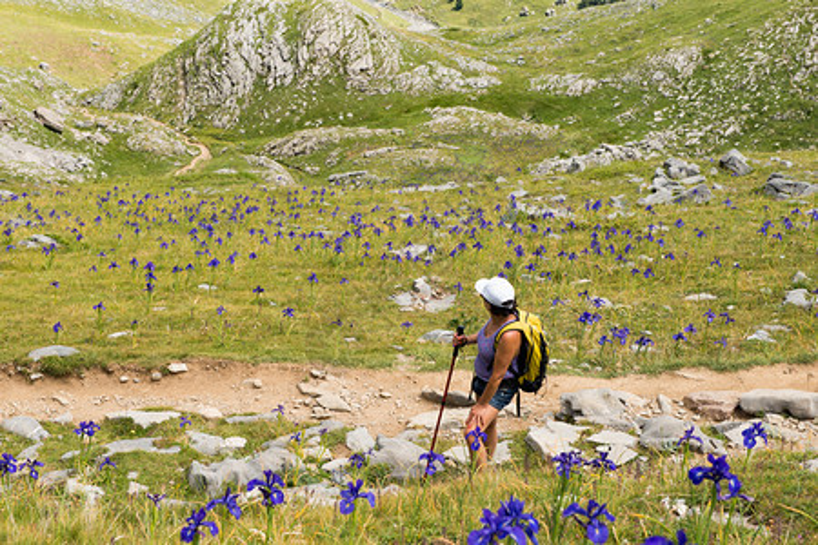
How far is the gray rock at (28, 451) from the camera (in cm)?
761.3
